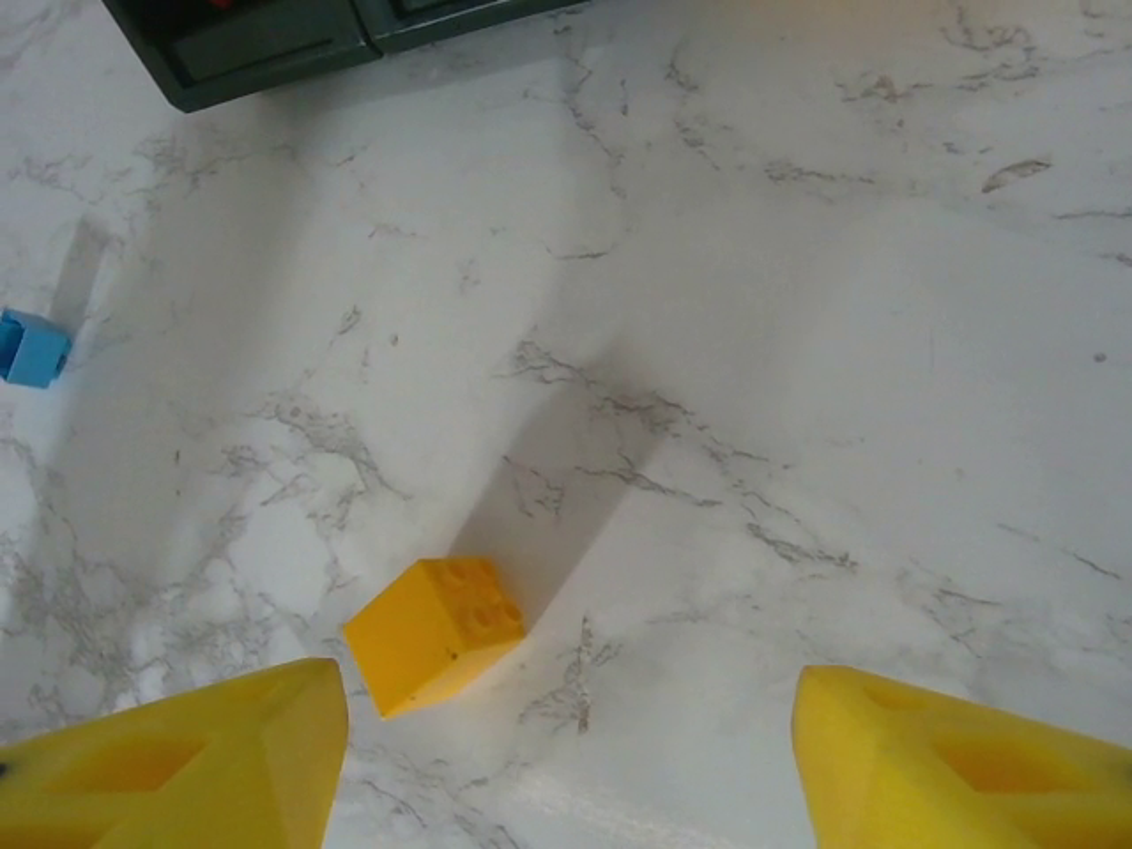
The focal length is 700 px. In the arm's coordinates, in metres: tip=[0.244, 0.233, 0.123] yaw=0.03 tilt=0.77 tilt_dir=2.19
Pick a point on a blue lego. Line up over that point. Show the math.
Blue lego: pixel (30, 349)
Going straight down, the gripper lands at: (766, 631)
Offset right in the picture ≈ -0.364 m
Offset up in the picture ≈ 0.125 m
Picture right, in the arm's axes = (cos(yaw), sin(yaw)) = (cos(0.03), sin(0.03)) = (1.000, 0.030)
Picture up, in the arm's axes = (-sin(yaw), cos(yaw)) = (-0.030, 1.000)
Move = offset right × picture right + offset up × picture up = -0.364 × (1.000, 0.030) + 0.125 × (-0.030, 1.000) = (-0.368, 0.114) m
Target = tip + move = (0.244, 0.233) + (-0.368, 0.114) = (-0.124, 0.347) m
Distance to move = √((-0.368)² + 0.114²) = 0.385 m
Already lined up (within 0.02 m)? 0.385 ≥ 0.02, so no
